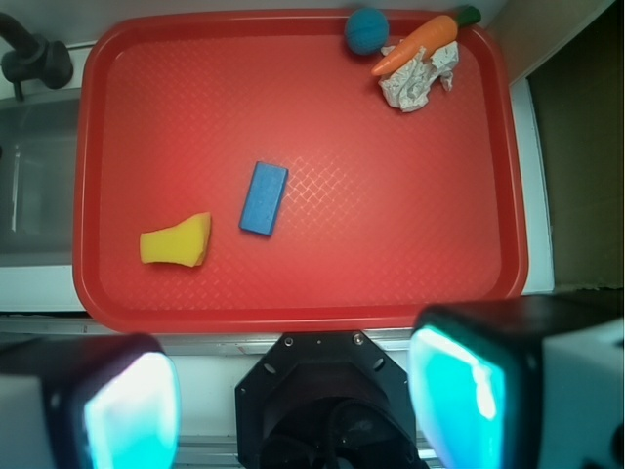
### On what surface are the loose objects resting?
A red plastic tray

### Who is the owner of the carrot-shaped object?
The owner of the carrot-shaped object cannot be determined from the photograph.

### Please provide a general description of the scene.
The photograph looks down on a red tray holding a blue rectangular block, a yellow piece that resembles cut sponge, a blue ball, an orange carrot-shaped object and a crumpled piece of paper. Part of a sink with a dark faucet is visible on the left. Black equipment with two glowing cyan areas appears along the lower edge.

### How far is the flat blue block at column 264, row 198 from me, looking through this camera?
28.0 cm

### For this image, determine the depth of the sponge at column 177, row 242.
26.5 cm

